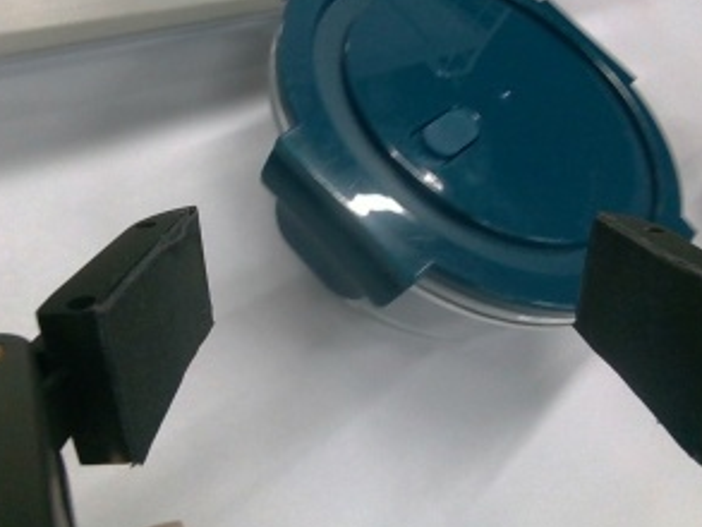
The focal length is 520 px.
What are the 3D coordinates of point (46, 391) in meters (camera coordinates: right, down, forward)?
(-0.041, 0.017, 0.070)

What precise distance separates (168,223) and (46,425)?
0.145ft

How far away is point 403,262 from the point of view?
0.127m

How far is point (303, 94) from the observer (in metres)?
0.140

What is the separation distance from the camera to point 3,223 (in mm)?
163

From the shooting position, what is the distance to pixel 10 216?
0.542ft

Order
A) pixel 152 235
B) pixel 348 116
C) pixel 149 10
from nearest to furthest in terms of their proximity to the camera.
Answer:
1. pixel 152 235
2. pixel 348 116
3. pixel 149 10

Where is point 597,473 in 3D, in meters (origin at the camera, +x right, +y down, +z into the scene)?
(0.094, 0.080, 0.197)

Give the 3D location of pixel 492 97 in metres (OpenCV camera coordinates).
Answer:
(0.046, -0.055, 0.169)

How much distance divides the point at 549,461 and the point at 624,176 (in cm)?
10.6

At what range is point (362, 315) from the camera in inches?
7.60

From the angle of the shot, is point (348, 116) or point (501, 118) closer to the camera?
point (348, 116)

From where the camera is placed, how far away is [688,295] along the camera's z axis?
79mm

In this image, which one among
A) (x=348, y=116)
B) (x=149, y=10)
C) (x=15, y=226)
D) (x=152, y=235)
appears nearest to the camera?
(x=152, y=235)

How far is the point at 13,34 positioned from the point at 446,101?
0.156 metres

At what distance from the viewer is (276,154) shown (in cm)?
13.2

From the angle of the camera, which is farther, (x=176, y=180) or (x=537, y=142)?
(x=176, y=180)

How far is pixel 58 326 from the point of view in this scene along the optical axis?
72mm

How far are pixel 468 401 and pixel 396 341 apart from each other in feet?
0.113

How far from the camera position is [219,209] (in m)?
0.193

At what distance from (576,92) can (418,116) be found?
0.076 m

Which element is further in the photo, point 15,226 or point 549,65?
point 549,65

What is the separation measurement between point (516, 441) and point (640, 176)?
0.105 metres
